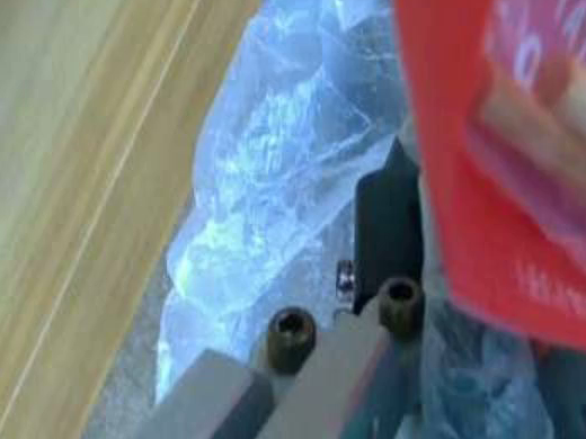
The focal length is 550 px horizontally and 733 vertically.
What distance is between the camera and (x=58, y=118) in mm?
438

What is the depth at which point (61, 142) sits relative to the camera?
43.3 cm

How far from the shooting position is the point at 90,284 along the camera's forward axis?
1.404 ft

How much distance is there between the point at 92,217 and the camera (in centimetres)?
41.4

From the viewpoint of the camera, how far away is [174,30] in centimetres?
42.5

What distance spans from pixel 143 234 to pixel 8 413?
124mm

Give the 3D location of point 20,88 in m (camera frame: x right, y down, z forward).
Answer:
(-0.211, -0.078, 0.456)

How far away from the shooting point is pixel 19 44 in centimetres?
46.6

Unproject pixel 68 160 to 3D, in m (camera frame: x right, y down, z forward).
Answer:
(-0.164, -0.034, 0.428)

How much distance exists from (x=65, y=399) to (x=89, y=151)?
0.14 meters

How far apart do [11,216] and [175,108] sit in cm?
13.1

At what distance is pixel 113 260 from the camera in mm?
437

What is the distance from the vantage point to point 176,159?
0.43 m

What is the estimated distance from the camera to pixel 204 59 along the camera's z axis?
0.44 meters

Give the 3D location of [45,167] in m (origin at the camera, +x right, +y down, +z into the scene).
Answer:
(-0.182, -0.030, 0.434)
